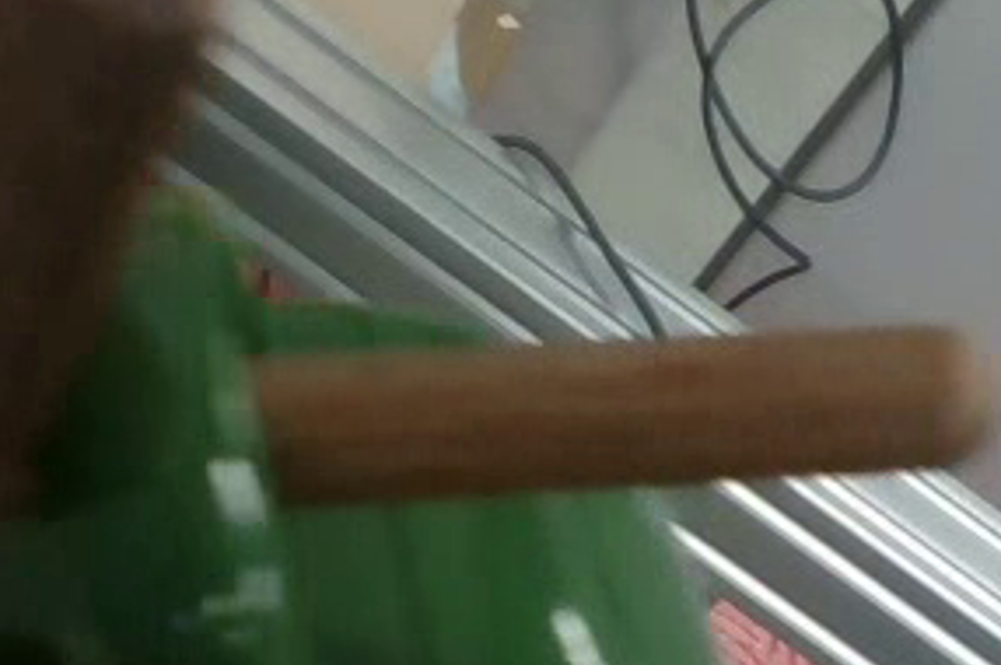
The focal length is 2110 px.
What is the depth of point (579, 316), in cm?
68.5
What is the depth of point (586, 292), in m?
0.696
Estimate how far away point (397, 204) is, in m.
0.678
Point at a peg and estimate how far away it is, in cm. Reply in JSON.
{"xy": [614, 414], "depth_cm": 12.6}
